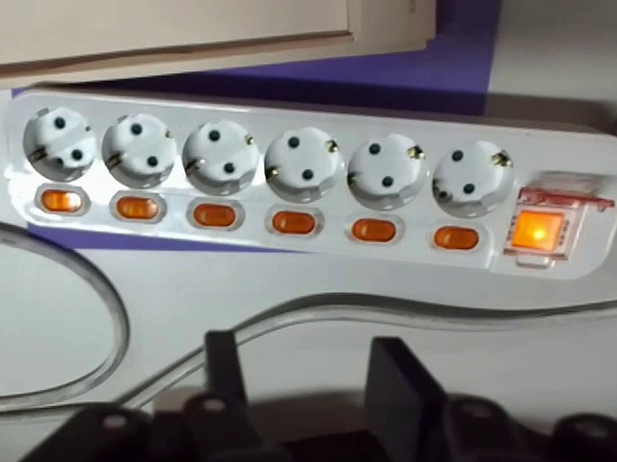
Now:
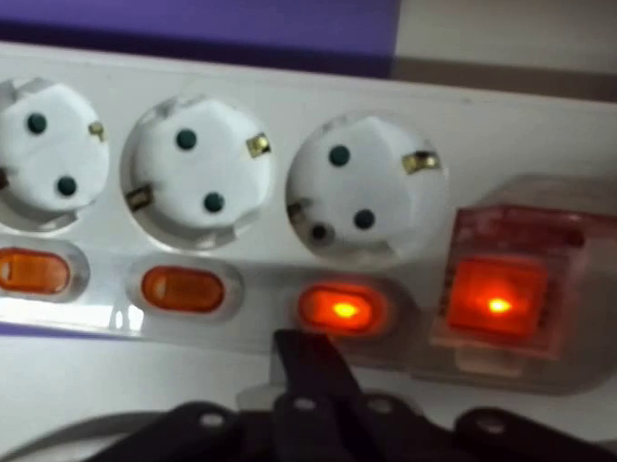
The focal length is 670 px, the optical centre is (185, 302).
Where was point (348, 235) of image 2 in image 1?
[460, 197]
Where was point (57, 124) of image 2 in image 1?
[305, 142]
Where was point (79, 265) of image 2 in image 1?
[320, 219]
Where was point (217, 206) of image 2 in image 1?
[389, 183]
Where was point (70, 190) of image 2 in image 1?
[309, 176]
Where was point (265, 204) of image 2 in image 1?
[417, 184]
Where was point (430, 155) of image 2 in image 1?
[507, 159]
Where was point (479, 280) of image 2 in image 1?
[529, 222]
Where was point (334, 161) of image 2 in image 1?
[454, 158]
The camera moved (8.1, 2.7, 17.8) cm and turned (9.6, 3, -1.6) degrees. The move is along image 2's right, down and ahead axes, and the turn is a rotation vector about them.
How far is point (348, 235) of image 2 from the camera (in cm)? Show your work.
Same point in image 1: (460, 197)
Lens distortion: small
Without the rotation = (460, 197) rotated by (-9.6, -3, 1.6) degrees = (418, 318)
Parallax in y = 318 - 235 = 83 px
Pixels from centre = 318 - 302 = 16 px
Depth = (focal length · move down - pixels from centre · move ahead) / parallax = (670 · 2.7 - 16 · 17.8) / 83 = (1809 - 284.8) / 83 = 1524.2 / 83 = 18.4 cm
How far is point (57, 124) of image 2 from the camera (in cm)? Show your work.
Same point in image 1: (305, 142)
Lens distortion: small
Without the rotation = (305, 142) rotated by (-9.6, -3, 1.6) degrees = (269, 261)
Parallax in x = 269 - 57 = 212 px
Pixels from centre = 269 - 185 = 84 px
Depth = (focal length · move right - pixels from centre · move ahead) / parallax = (670 · 8.1 - 84 · 17.8) / 212 = (5427 - 1495.2) / 212 = 3931.8 / 212 = 18.5 cm
